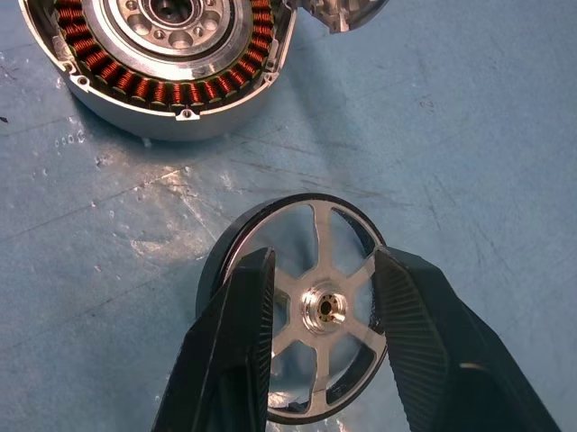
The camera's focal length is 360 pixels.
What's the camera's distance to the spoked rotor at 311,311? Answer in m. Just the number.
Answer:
0.120
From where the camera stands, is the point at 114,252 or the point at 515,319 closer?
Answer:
point at 114,252
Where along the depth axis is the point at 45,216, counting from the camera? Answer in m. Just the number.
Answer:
0.133
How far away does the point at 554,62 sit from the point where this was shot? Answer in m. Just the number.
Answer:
0.232
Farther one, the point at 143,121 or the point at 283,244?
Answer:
point at 283,244
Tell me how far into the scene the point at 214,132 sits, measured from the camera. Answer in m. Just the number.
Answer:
0.140
